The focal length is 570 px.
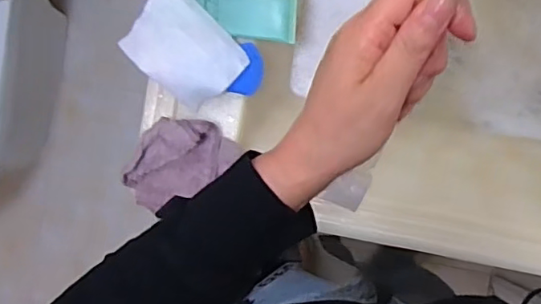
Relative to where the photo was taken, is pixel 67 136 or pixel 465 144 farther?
pixel 67 136

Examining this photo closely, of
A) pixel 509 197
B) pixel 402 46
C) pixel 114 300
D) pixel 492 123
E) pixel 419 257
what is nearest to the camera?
pixel 402 46

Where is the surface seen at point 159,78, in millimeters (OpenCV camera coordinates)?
(-125, -80, 664)

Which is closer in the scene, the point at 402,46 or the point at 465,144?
the point at 402,46

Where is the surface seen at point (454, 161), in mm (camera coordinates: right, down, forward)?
(245, 15, 759)

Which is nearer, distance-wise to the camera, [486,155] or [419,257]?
[486,155]

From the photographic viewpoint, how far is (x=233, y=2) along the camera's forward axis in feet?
2.307

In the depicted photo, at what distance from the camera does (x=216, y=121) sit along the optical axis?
709 millimetres

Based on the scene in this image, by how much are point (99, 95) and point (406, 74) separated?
4.765 feet

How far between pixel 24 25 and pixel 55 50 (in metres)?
0.197

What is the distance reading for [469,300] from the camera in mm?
540

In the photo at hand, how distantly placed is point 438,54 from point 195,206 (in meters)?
0.175

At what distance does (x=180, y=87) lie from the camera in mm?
667

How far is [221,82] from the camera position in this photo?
67.8cm

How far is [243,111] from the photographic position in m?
0.716

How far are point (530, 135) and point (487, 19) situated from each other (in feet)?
0.548

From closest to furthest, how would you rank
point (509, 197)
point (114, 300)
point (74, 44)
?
point (114, 300)
point (509, 197)
point (74, 44)

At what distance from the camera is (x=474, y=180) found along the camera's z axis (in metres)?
0.736

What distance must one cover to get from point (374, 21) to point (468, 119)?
1.845 feet

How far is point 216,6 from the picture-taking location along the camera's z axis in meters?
0.698

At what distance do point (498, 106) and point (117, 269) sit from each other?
0.618 m

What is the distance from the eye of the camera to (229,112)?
28.12 inches

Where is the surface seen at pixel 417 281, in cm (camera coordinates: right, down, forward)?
(28.1, 24.9, 105.6)
